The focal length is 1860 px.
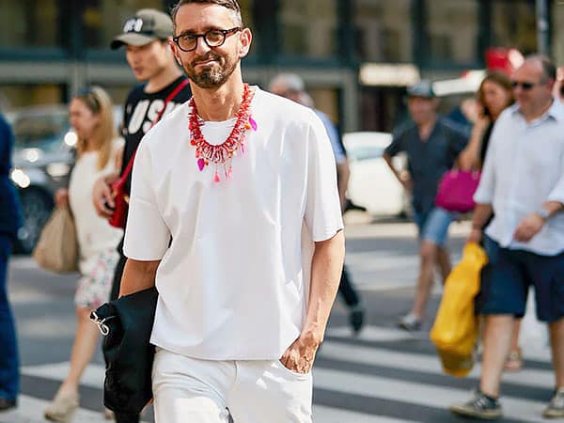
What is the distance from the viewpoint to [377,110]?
52.2 metres

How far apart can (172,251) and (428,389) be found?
20.0 feet

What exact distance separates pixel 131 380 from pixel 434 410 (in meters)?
5.17

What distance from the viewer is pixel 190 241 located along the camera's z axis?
5.44m

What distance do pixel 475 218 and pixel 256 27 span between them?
38.7 metres

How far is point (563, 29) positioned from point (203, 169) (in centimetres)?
5470

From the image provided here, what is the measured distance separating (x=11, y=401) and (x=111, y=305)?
5.14 meters

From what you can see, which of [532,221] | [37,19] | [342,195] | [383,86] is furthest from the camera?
[383,86]

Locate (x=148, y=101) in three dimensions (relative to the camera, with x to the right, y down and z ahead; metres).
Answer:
(-0.58, -0.48, 8.14)

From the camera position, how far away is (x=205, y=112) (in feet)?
18.0

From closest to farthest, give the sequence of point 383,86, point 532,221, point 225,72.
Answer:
point 225,72, point 532,221, point 383,86

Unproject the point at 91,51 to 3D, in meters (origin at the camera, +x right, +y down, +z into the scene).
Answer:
(-4.45, -3.75, 43.57)

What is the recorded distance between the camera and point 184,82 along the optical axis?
26.6 ft

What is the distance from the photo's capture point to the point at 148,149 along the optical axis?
18.1 ft

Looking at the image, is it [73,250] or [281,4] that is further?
[281,4]

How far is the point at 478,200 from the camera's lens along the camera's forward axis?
1018 centimetres

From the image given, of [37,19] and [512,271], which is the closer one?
[512,271]

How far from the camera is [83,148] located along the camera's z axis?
10.5 metres

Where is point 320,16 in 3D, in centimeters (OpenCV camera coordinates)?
(104, -531, 5079)

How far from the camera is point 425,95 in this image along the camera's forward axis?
15.0m

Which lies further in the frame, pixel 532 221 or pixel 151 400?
pixel 532 221

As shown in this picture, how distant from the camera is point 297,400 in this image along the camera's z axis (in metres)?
5.40

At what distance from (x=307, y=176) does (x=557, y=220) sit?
455 centimetres
